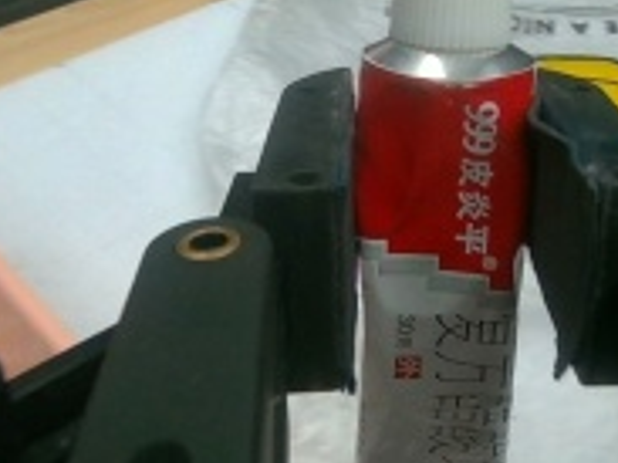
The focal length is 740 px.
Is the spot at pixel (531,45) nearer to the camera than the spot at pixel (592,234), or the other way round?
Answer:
spot at pixel (592,234)
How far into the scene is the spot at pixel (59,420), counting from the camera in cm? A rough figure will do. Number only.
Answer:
8
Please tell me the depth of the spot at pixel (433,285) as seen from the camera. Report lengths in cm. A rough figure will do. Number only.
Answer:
10
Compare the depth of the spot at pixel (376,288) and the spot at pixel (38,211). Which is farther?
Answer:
spot at pixel (38,211)
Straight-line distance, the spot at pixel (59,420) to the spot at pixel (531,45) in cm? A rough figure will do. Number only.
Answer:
43
